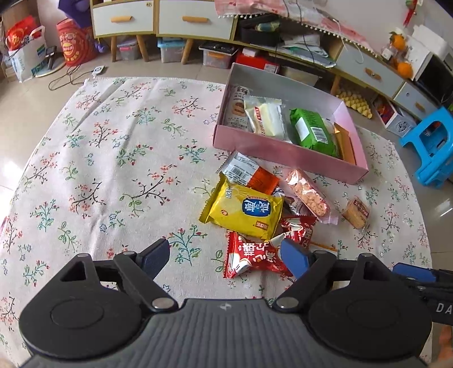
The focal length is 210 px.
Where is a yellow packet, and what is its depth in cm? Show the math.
Pixel: (243, 210)
Opposite edges: (210, 197), (277, 224)
Apparent span = sqrt((277 - 210)^2 + (224 - 197)^2) = 72 px
Actual span: about 8.3 cm
Distance from the camera = focal length * actual span / apparent span = 210 * 8.3 / 72 = 24.2 cm
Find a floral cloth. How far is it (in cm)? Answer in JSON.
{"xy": [120, 174], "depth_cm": 25.4}
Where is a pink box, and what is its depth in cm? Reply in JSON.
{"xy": [294, 93], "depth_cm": 39.0}
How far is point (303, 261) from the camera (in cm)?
10.0
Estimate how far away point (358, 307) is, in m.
0.051
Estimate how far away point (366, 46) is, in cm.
68.9
